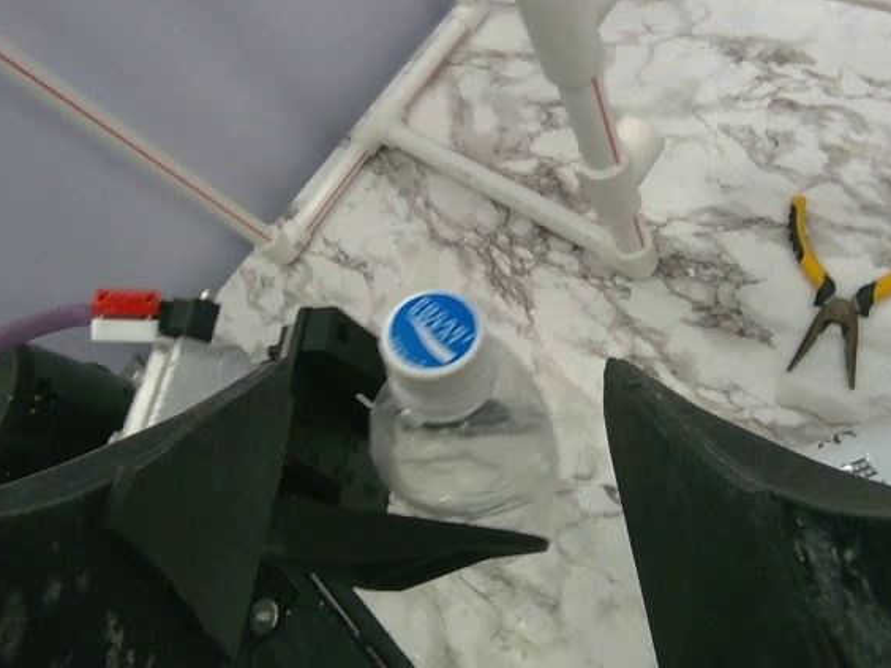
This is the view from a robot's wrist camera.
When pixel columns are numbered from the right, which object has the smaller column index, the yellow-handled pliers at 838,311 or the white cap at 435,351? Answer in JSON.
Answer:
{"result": "the yellow-handled pliers"}
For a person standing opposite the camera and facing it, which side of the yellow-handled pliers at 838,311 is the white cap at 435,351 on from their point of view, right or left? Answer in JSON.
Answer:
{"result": "right"}
